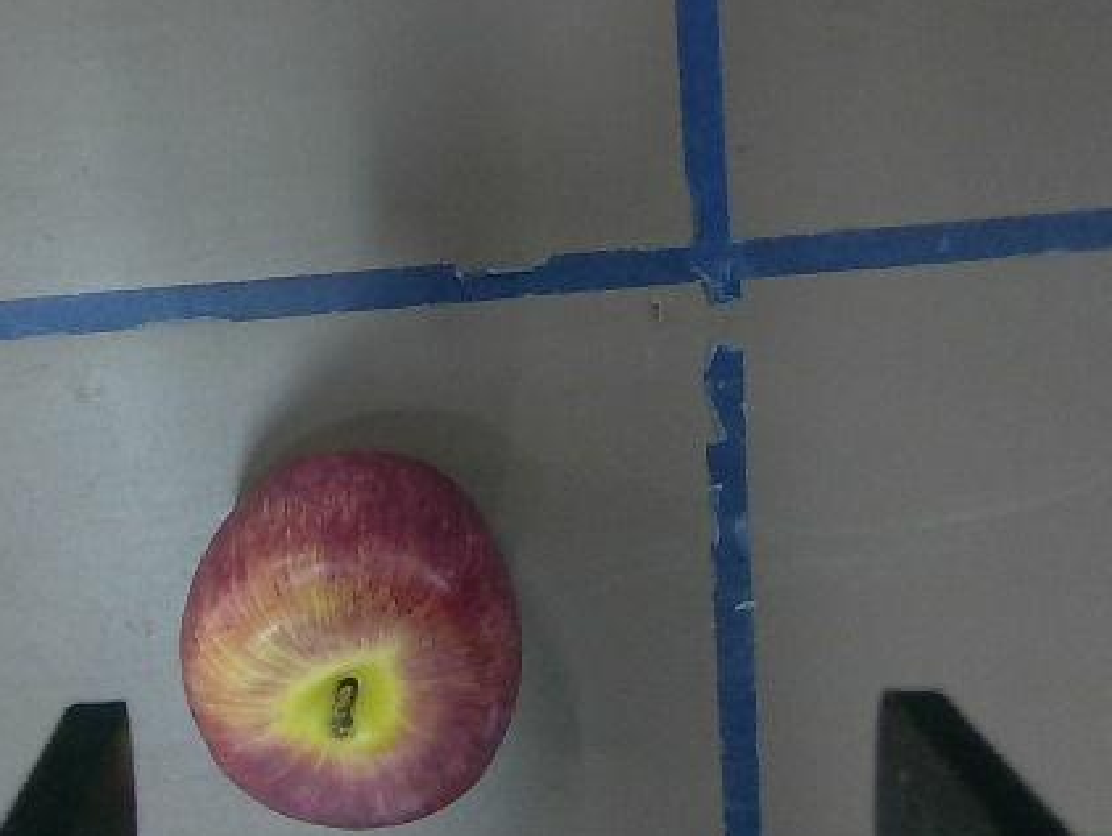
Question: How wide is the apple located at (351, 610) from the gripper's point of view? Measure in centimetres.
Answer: approx. 7.1 cm

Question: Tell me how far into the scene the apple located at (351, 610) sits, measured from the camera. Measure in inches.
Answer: approx. 9.9 in

